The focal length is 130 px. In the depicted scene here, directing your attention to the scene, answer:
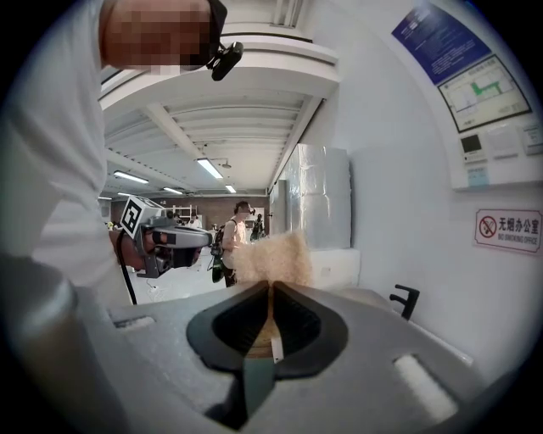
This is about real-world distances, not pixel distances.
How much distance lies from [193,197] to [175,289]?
3088mm

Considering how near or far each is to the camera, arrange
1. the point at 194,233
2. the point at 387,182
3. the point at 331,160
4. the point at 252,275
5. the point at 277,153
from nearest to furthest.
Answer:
the point at 252,275 < the point at 194,233 < the point at 387,182 < the point at 331,160 < the point at 277,153

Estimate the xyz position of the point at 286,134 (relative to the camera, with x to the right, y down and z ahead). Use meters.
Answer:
(0.249, -1.488, 2.096)

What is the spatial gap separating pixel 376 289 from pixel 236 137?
2.797 meters

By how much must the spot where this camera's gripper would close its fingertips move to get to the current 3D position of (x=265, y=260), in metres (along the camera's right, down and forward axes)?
(0.001, -0.012, 0.009)

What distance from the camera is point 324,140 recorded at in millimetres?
1145

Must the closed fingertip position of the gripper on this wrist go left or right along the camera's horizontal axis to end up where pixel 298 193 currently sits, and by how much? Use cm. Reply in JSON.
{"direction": "right", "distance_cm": 16.9}

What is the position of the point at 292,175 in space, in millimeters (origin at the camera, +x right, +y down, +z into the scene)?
(145, -297, 917)

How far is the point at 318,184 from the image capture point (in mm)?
761

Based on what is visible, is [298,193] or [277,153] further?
[277,153]

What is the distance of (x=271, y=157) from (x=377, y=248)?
303.7 cm

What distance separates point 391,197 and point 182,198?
546.9cm

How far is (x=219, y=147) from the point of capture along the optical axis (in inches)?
96.44

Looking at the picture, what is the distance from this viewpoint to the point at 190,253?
0.787ft

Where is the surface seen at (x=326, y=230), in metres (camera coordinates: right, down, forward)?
(0.334, 0.094, 0.764)

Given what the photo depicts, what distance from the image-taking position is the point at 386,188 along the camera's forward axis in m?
0.538

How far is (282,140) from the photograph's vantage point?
90.25 inches

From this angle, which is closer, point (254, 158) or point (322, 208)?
point (322, 208)

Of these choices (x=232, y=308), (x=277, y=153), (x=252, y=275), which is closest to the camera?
(x=232, y=308)

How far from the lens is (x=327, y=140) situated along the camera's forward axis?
3.547 ft

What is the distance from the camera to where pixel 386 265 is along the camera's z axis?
1.698 ft

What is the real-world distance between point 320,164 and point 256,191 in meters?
3.557

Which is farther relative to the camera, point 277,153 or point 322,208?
point 277,153

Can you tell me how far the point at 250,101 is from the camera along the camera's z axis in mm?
1309

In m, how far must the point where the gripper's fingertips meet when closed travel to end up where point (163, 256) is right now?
0.241

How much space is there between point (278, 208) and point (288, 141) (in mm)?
1632

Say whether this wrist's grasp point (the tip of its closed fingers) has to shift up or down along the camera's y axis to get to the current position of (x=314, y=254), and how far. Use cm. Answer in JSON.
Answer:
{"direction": "down", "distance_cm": 17.1}
